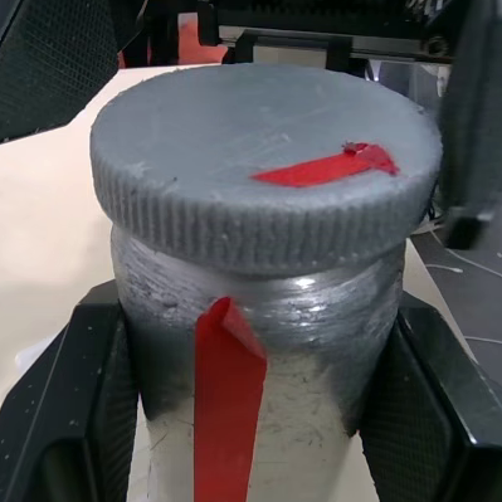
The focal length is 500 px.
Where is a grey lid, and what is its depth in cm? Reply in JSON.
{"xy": [180, 141], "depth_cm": 6.4}
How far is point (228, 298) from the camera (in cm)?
6.0
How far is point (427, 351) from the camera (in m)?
0.068
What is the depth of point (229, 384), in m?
0.064
